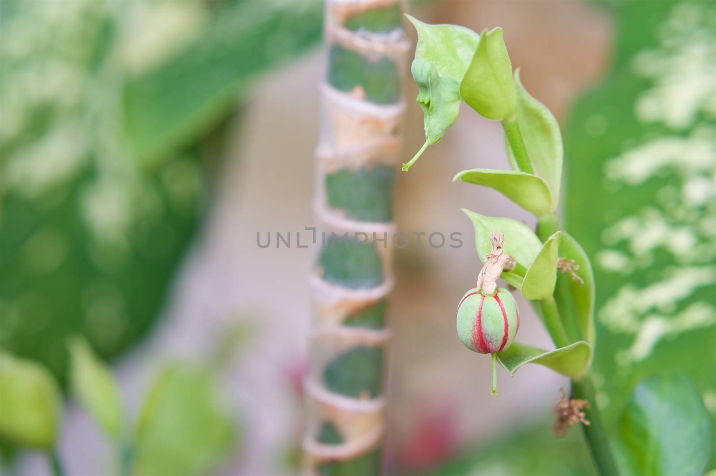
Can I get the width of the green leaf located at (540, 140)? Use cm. 0.8
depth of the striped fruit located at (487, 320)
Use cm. 11.9
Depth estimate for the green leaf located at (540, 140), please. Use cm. 13.9
